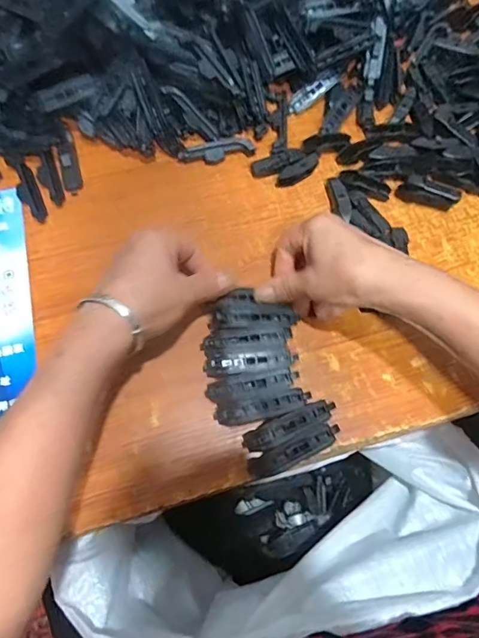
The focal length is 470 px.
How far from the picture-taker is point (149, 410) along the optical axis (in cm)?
38.4

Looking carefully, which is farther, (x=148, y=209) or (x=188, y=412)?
(x=148, y=209)

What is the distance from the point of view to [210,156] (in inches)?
18.06

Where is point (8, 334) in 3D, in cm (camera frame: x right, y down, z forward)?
(-19.8, 1.4, 39.9)

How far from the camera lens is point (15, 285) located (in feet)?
1.360

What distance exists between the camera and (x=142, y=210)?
0.450 meters

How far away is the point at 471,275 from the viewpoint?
1.443 ft

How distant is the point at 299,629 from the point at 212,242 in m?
0.318

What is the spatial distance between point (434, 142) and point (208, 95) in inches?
9.11

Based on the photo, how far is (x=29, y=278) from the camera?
1.374 ft

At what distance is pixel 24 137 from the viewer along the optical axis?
0.433 metres

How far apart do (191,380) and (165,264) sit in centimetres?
10.7

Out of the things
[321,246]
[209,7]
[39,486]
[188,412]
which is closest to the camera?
[39,486]

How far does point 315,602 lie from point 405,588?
0.251 ft

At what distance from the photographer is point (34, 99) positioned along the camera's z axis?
43.1 centimetres

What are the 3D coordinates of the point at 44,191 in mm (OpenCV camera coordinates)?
(-186, -122, 444)

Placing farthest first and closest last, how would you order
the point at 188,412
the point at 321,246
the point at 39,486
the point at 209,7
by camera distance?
the point at 209,7 → the point at 188,412 → the point at 321,246 → the point at 39,486

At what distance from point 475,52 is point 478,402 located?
1.211ft

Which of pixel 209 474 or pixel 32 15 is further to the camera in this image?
pixel 32 15

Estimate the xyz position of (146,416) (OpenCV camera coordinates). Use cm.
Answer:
(-7.6, 8.0, 38.3)

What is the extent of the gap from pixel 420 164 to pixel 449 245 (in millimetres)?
87

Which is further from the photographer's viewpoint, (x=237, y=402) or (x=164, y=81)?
(x=164, y=81)

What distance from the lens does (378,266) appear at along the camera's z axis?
0.330m
